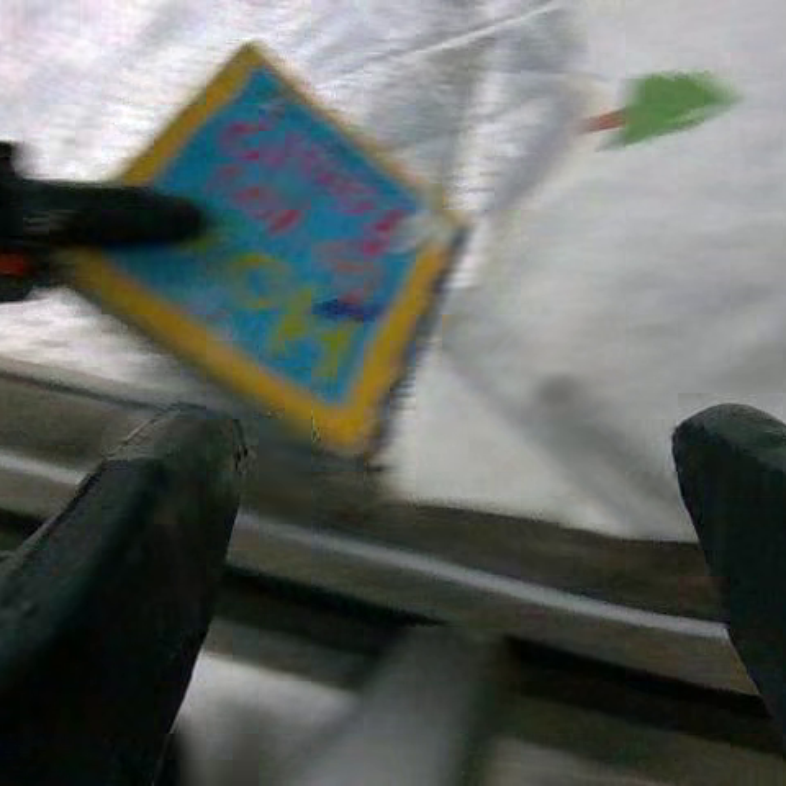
the book physical width: 15.9 centimeters
